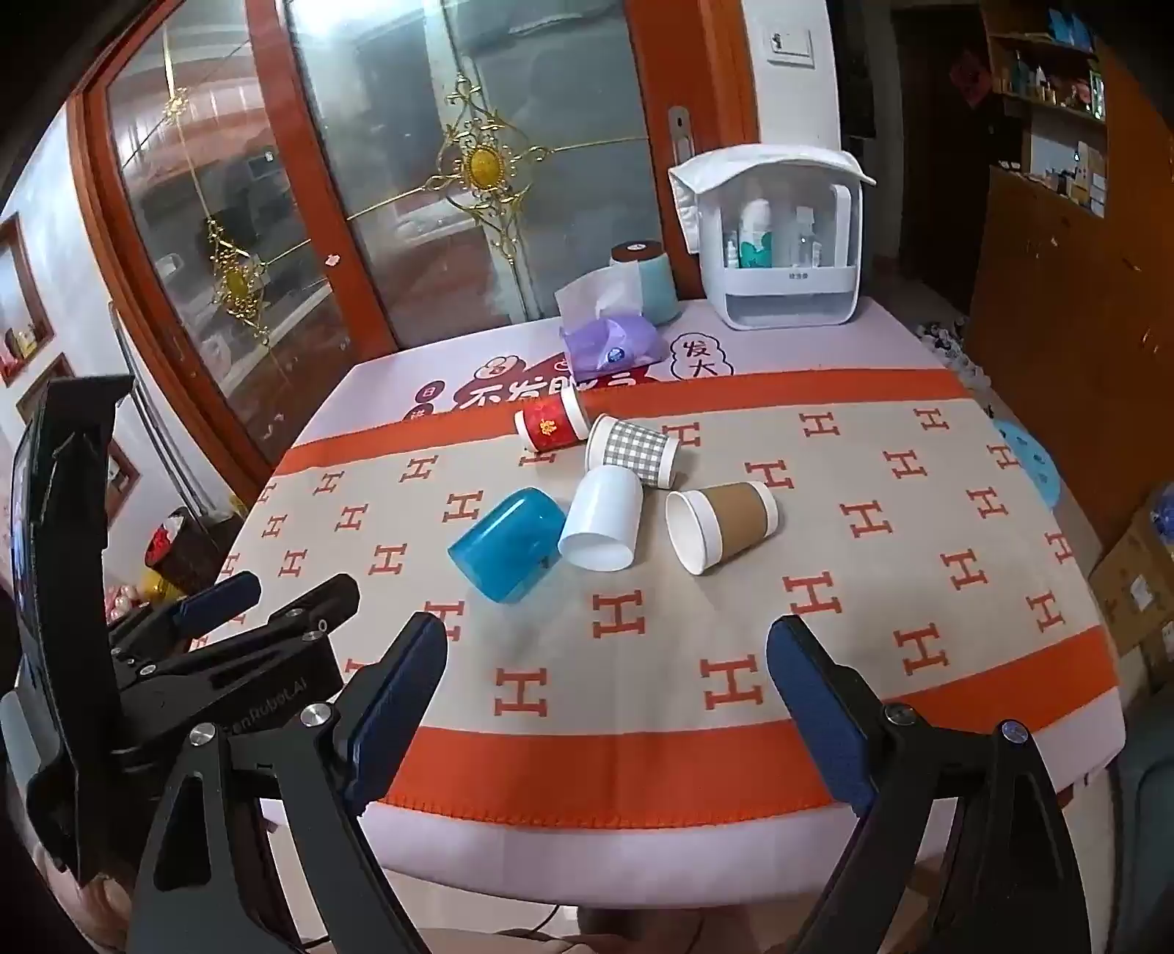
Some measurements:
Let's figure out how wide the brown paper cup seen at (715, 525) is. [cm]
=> Roughly 6 cm
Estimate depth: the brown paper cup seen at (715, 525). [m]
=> Roughly 0.37 m
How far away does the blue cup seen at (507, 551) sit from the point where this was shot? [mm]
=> Roughly 410 mm
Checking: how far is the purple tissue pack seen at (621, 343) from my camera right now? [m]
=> Roughly 0.63 m
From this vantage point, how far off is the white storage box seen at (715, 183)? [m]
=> Roughly 0.49 m
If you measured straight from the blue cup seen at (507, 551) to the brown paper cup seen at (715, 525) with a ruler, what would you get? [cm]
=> Roughly 19 cm
